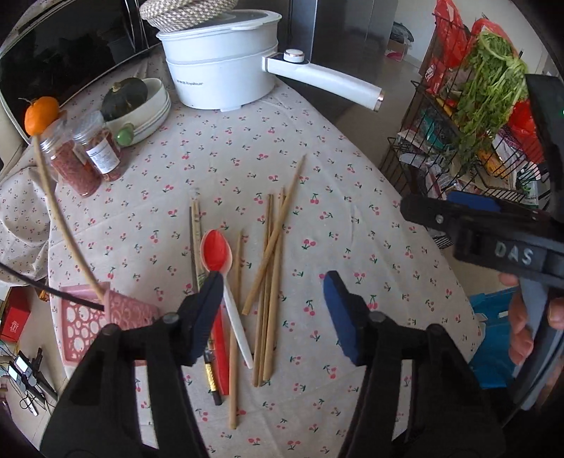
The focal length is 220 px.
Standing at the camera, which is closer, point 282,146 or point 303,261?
point 303,261

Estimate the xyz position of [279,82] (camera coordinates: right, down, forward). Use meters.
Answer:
(0.015, -0.326, 0.435)

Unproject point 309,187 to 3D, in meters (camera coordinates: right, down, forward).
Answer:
(0.052, -0.047, 0.298)

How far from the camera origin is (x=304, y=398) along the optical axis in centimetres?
17.1

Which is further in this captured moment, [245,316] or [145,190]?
[145,190]

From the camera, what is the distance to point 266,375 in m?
0.183

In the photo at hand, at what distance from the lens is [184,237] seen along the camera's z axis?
261mm

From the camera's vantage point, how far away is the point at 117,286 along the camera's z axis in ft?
0.736

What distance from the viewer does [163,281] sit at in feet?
0.763

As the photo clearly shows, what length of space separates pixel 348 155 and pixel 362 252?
0.168 metres

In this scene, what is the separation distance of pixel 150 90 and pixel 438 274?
1.912 feet

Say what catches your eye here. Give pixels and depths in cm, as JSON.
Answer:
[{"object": "counter", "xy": [370, 197], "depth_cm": 29.0}, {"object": "chopsticks", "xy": [269, 278], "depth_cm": 23.8}]

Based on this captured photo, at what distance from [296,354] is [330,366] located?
41mm

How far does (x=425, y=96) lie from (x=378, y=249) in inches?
13.85

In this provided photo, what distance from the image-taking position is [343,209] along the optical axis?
0.924 feet

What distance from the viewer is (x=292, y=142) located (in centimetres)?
34.1

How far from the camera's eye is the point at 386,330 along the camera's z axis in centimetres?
6.5

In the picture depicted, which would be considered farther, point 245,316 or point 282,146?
point 282,146
